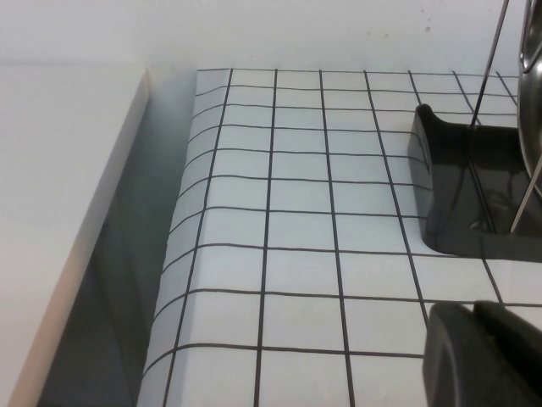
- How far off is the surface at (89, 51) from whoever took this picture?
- 0.596 m
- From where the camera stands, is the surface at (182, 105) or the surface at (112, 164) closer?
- the surface at (112, 164)
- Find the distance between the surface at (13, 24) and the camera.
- 0.577 m
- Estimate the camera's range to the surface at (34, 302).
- 0.319 m
